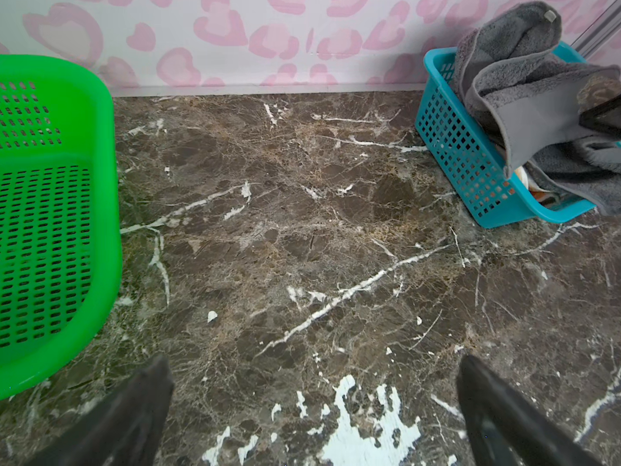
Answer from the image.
between the cloth at <526, 93> and the green basket at <13, 247>, the one closer to the fingertips is the green basket.
From the camera's view, the teal basket at <500, 202> is located, with respect to the hand, on the right.
Along the image's vertical axis, the teal basket at <500, 202> is displaced from the cloth at <526, 93> in this direction: down.
